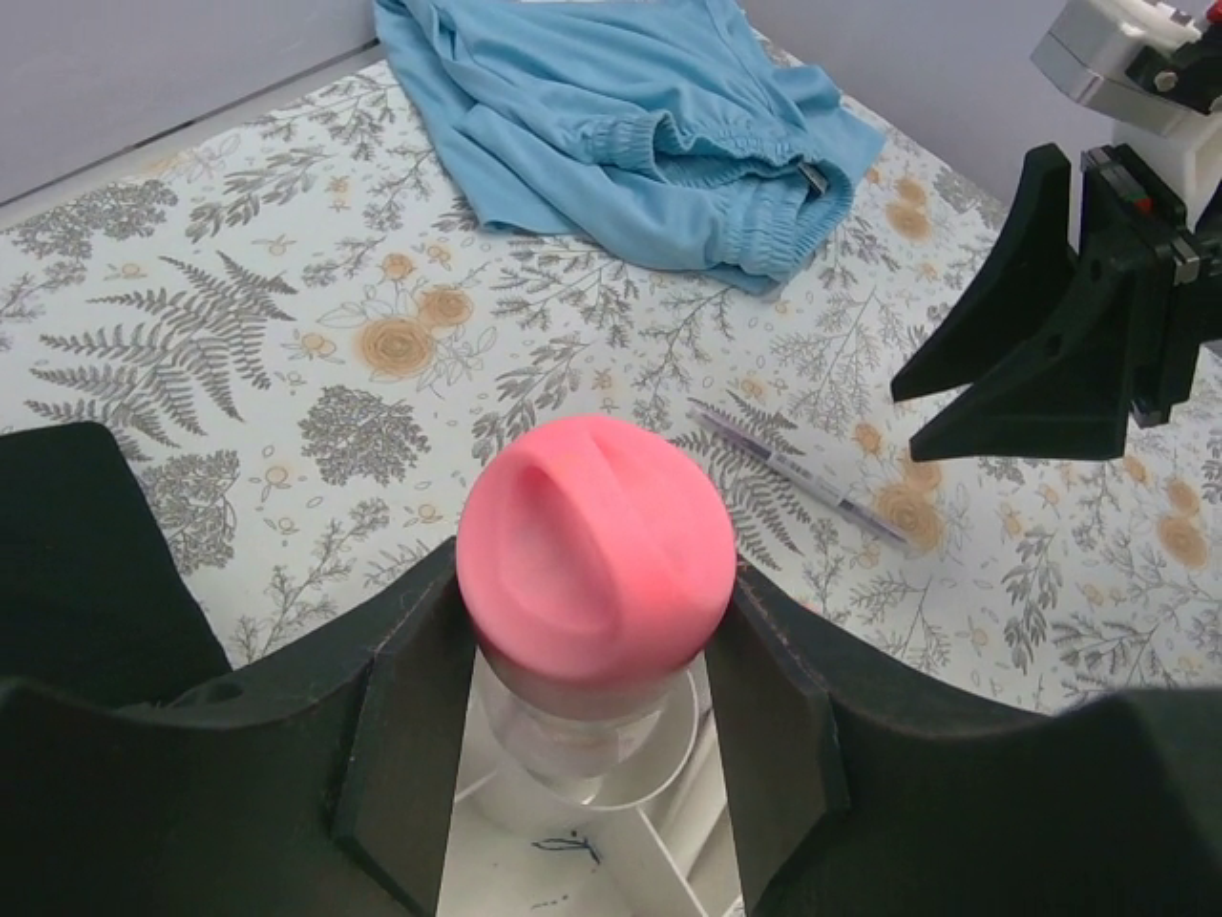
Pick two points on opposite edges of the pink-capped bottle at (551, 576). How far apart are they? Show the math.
True size ≈ 3.9 cm
Edge pixels: (461, 519), (688, 662)
Size in the image = √((688 - 461)² + (662 - 519)²) = 268 px
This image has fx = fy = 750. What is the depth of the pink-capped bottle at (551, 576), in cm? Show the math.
Depth = focal length × true size / size in the image = 750 × 3.9 / 268 = 10.9 cm
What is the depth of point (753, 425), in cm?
45.0
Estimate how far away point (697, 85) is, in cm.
57.1
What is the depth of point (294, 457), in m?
0.36
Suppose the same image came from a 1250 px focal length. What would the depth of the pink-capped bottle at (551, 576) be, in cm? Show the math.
Depth = focal length × true size / size in the image = 1250 × 3.9 / 268 = 18.2 cm
